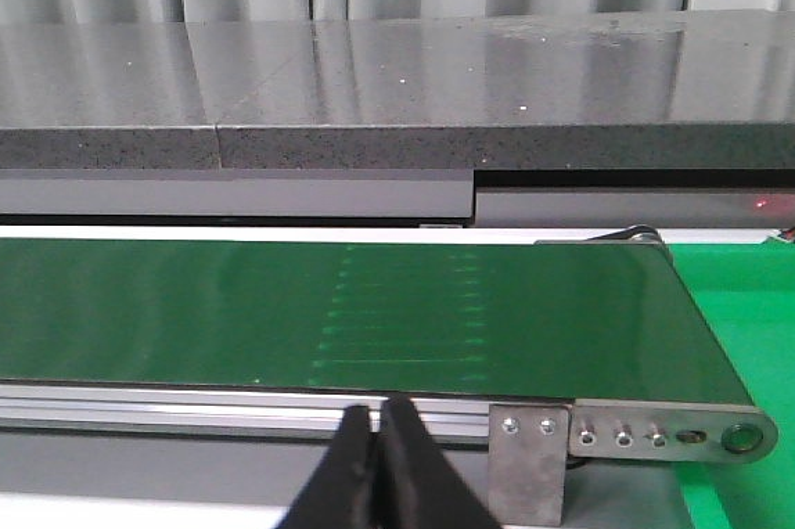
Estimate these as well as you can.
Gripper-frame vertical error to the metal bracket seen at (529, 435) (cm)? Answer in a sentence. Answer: For the arm to point straight at the metal bracket seen at (529, 435), its up/down shift in the gripper's frame is 10.0 centimeters down.
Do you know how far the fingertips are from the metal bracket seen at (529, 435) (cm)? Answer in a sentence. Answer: Distance from the claw tips to the metal bracket seen at (529, 435) is estimated at 19.3 centimeters.
